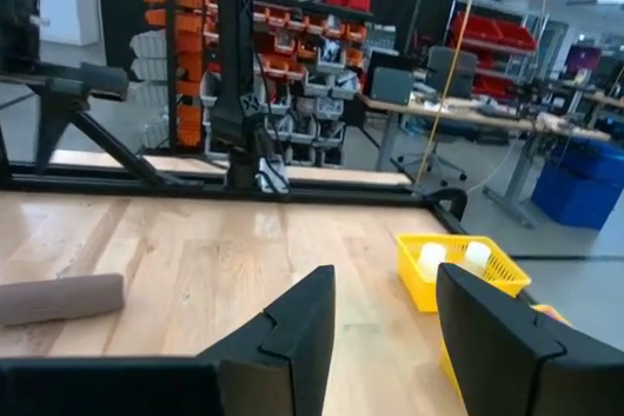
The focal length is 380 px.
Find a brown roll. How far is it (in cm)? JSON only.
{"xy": [55, 298], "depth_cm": 36.7}
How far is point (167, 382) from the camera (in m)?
0.036
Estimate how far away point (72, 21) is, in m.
4.067
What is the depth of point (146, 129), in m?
2.479
